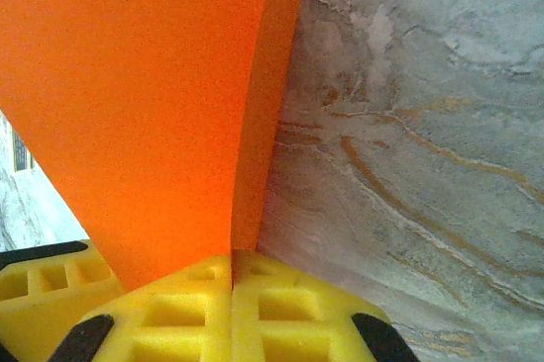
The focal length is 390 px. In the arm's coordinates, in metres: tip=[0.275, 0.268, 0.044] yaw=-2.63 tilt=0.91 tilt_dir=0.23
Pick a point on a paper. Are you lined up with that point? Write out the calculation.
Paper: pixel (138, 66)
Going straight down, the gripper lands at: (311, 233)
Gap right in the image ≈ -0.029 m
Gap up in the image ≈ 0.048 m
Image right, in the arm's axes = (cos(yaw), sin(yaw)) = (cos(-2.63), sin(-2.63)) = (-0.872, -0.490)
Image up, in the arm's axes = (-sin(yaw), cos(yaw)) = (0.490, -0.872)
Move = gap right × image right + gap up × image up = -0.029 × (-0.872, -0.490) + 0.048 × (0.490, -0.872) = (0.049, -0.028) m
Target = tip + move = (0.275, 0.268) + (0.049, -0.028) = (0.324, 0.240) m
Distance to move = √(0.049² + (-0.028)²) = 0.056 m
Lined up (within 0.02 m)? 0.056 ≥ 0.02, so no
